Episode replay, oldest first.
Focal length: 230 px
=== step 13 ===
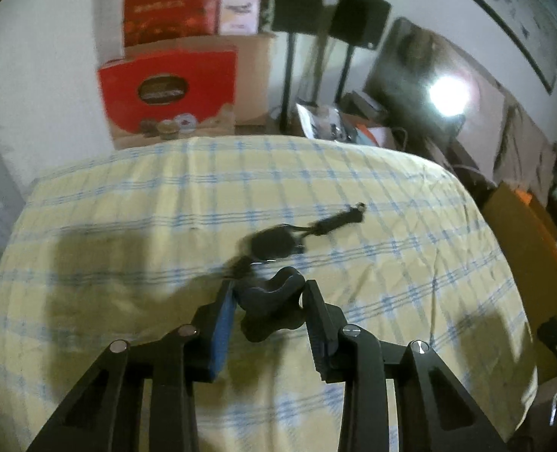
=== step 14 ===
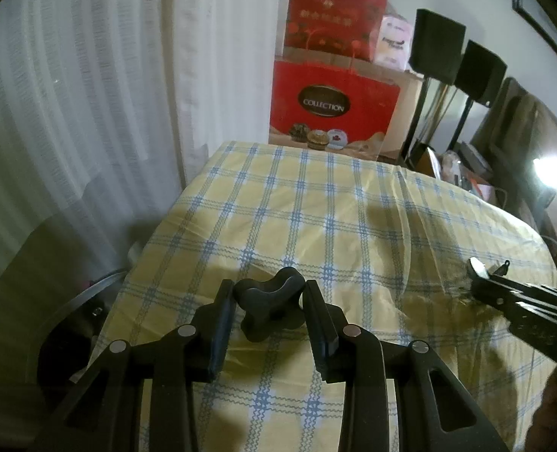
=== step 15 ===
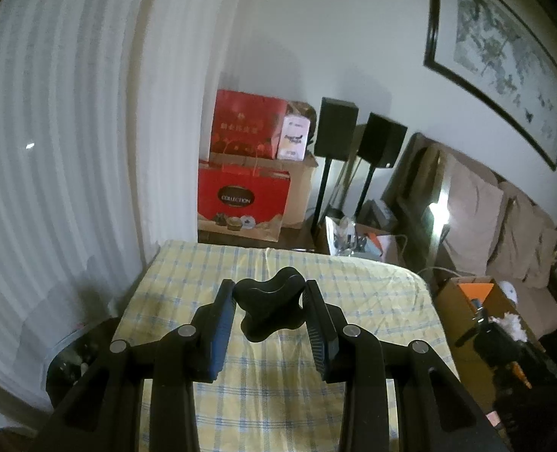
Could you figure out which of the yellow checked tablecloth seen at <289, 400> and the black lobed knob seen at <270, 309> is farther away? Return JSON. {"result": "yellow checked tablecloth"}
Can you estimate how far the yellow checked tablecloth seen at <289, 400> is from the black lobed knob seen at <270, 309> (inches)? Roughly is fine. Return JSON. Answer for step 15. {"result_in": 9}
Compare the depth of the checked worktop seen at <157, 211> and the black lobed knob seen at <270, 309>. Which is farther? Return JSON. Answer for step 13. {"result": "checked worktop"}
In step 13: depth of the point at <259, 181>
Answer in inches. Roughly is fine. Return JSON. {"result_in": 8}
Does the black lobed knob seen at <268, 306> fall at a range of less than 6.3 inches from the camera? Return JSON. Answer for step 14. {"result": true}
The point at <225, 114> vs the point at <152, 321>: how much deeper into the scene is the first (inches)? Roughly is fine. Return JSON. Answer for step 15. {"result_in": 14}
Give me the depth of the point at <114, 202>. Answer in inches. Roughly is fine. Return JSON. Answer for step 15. {"result_in": 14}
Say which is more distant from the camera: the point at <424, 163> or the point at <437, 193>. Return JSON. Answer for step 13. {"result": "point at <424, 163>"}
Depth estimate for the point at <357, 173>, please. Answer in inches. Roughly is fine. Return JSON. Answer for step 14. {"result_in": 9}
